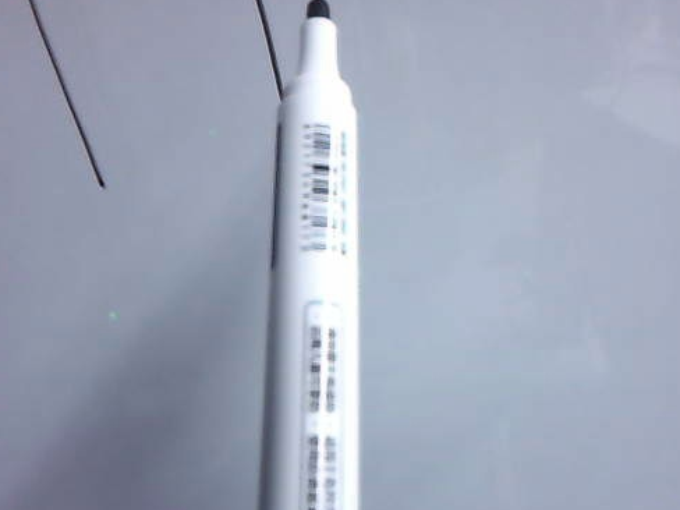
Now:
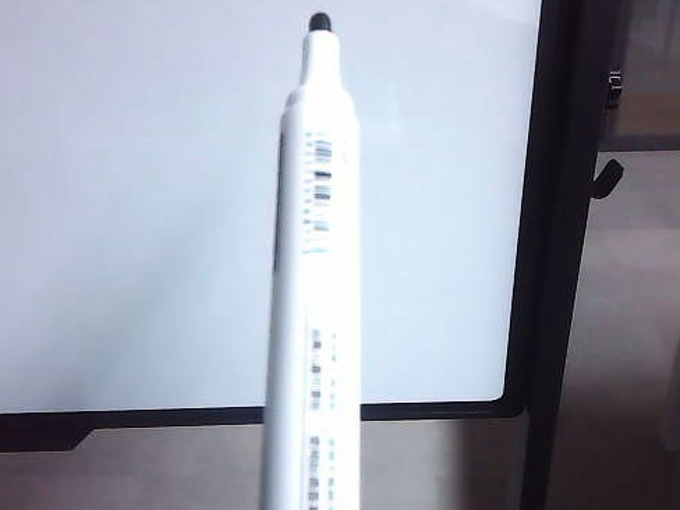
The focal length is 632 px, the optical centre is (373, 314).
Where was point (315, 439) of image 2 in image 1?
moved
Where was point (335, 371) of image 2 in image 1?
moved
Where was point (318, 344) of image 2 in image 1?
moved
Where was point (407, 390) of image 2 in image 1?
out of view
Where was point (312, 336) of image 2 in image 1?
moved
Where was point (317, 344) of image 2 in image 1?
moved
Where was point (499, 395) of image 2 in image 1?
out of view
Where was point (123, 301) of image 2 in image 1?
out of view
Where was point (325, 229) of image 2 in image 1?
moved
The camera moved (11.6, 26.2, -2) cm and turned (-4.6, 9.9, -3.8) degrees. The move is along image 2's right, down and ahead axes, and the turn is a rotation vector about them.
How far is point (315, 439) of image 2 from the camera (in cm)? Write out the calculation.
In image 1: it moved, so can't triangulate
Estimated depth ≈ 8.8 cm
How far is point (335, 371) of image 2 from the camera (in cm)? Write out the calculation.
In image 1: it moved, so can't triangulate
Estimated depth ≈ 9.1 cm
